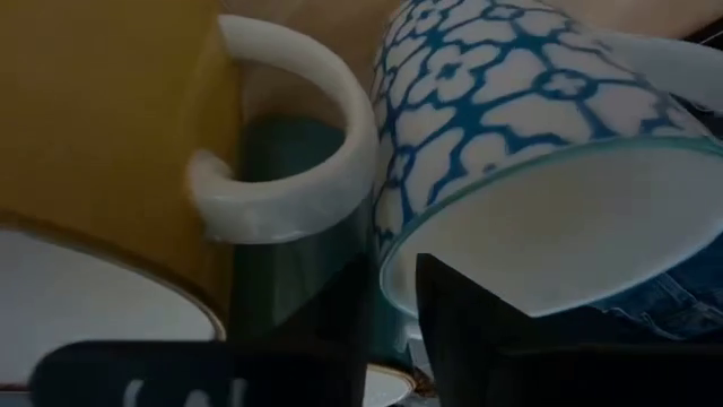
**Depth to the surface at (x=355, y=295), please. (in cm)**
7.6

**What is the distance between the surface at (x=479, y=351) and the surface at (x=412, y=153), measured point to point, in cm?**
5.1

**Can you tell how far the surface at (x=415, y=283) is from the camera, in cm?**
10.6

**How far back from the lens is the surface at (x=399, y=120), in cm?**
10.7

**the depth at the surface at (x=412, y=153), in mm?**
95

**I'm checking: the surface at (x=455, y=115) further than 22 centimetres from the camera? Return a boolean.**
false

